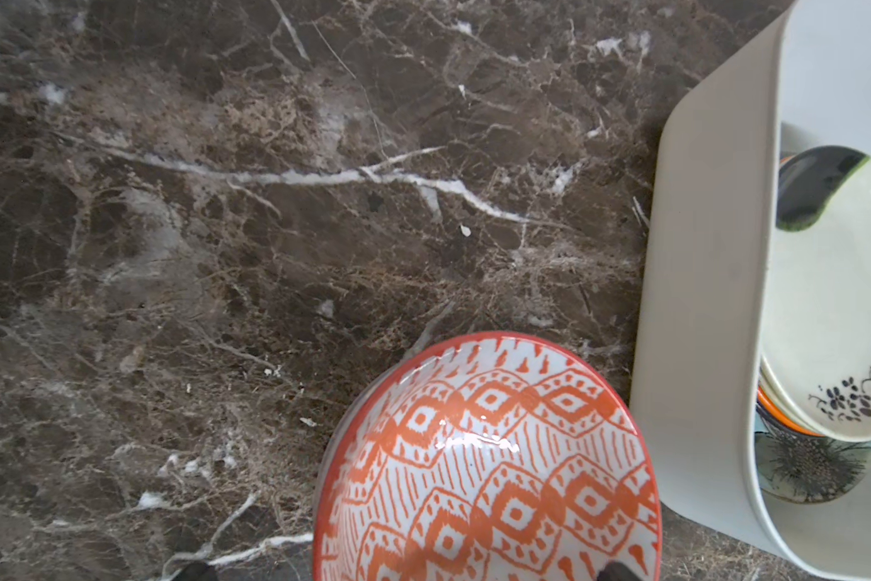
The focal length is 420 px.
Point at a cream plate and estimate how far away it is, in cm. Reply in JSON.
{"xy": [849, 329], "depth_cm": 24.7}
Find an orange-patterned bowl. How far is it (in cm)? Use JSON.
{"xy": [488, 490], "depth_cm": 17.8}
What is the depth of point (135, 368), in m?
0.177
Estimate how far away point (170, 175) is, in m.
0.186
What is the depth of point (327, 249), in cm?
20.3
